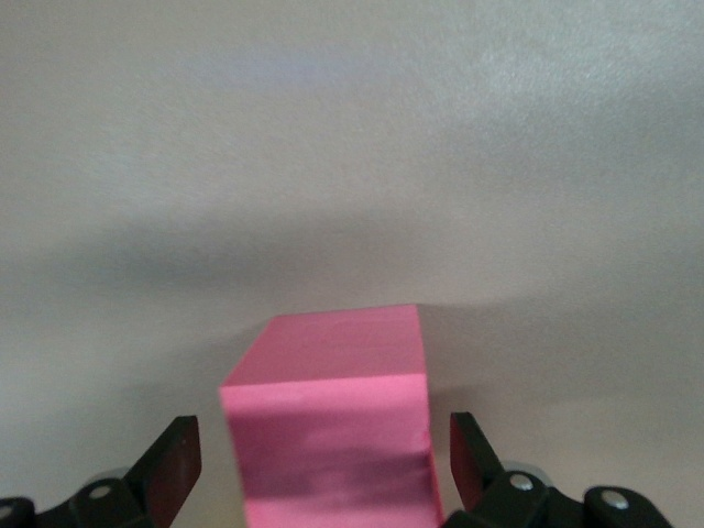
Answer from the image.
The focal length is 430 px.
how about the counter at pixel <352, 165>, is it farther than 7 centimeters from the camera Yes
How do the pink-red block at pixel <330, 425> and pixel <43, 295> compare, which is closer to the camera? The pink-red block at pixel <330, 425>
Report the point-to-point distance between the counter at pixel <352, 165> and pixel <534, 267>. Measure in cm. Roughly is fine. 8 centimeters
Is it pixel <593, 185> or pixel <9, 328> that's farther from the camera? Pixel <9, 328>
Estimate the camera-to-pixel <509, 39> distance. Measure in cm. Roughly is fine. 15 centimeters
